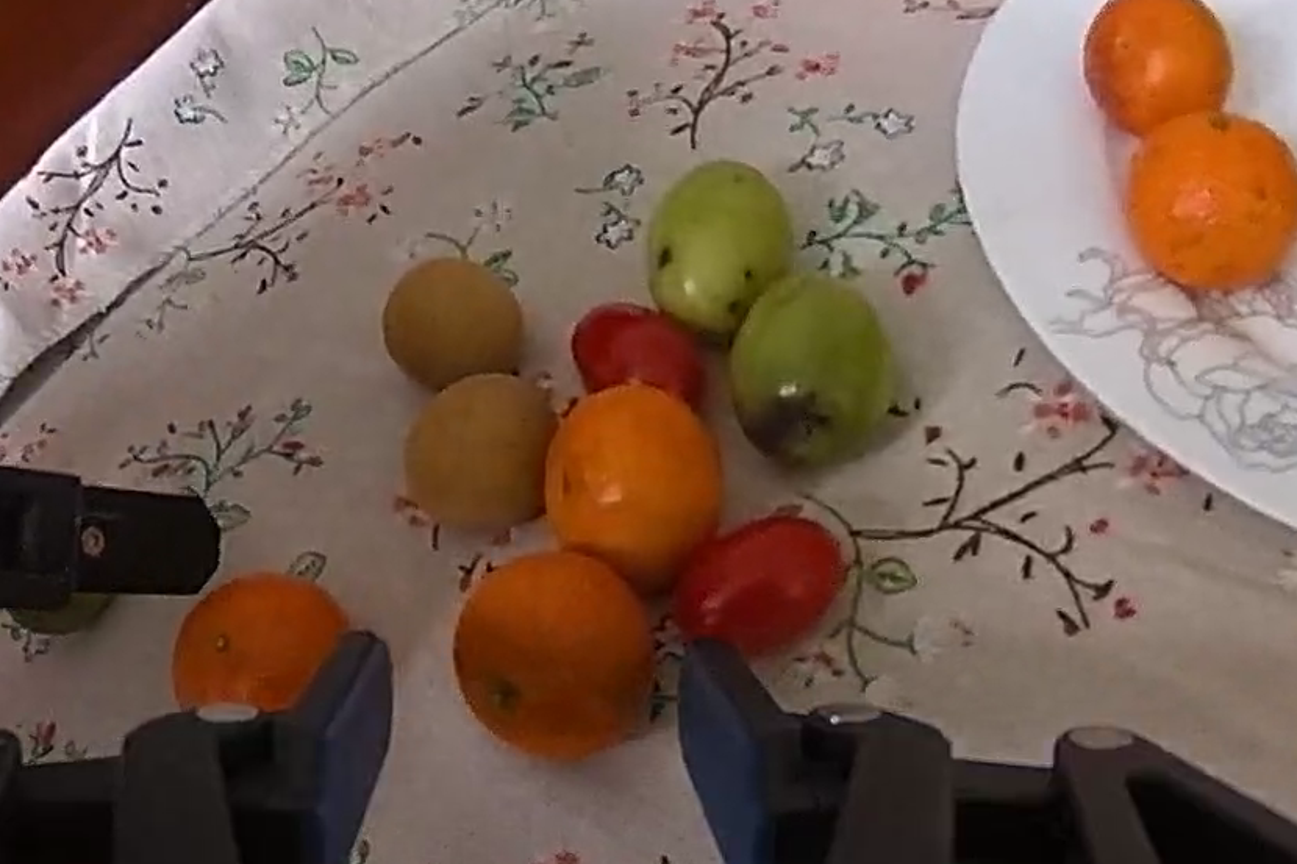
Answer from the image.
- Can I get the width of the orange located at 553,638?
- 3.0 centimetres
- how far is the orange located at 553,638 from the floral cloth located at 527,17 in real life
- 22.3 centimetres
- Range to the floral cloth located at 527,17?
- 33.5 centimetres
